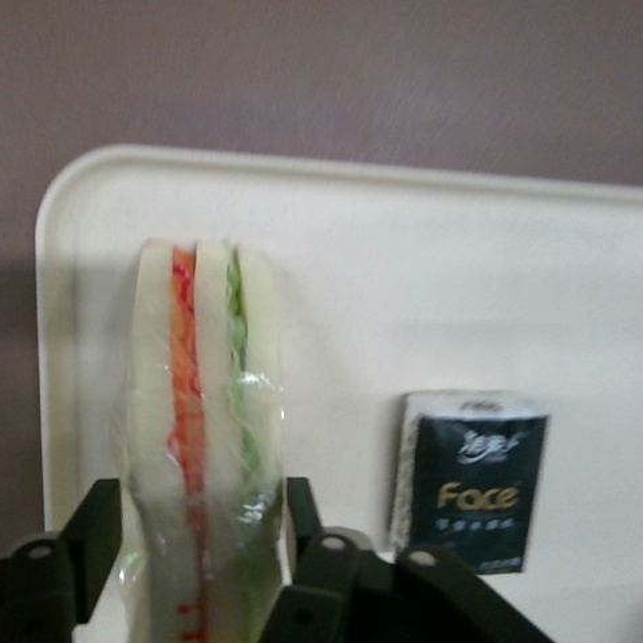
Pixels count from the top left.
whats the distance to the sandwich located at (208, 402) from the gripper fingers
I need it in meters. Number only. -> 0.032
